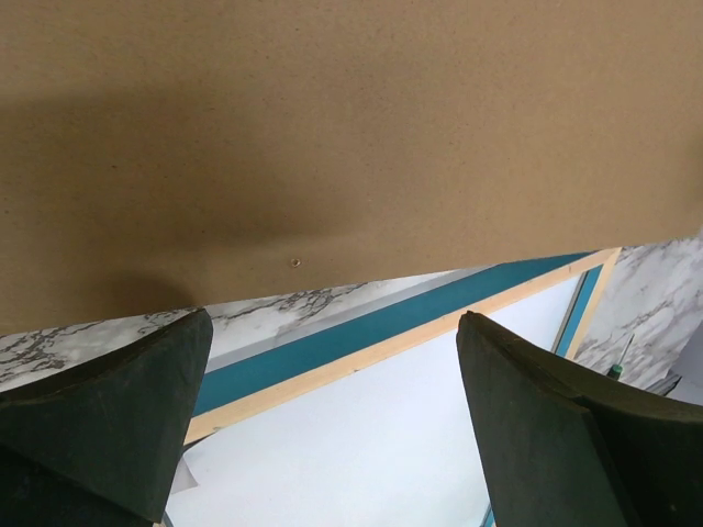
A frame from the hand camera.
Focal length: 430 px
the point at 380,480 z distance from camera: 13 inches
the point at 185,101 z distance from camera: 5 inches
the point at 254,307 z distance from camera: 7 inches
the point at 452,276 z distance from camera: 10 inches
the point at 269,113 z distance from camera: 5 inches
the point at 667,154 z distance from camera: 10 inches
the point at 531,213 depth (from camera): 8 inches
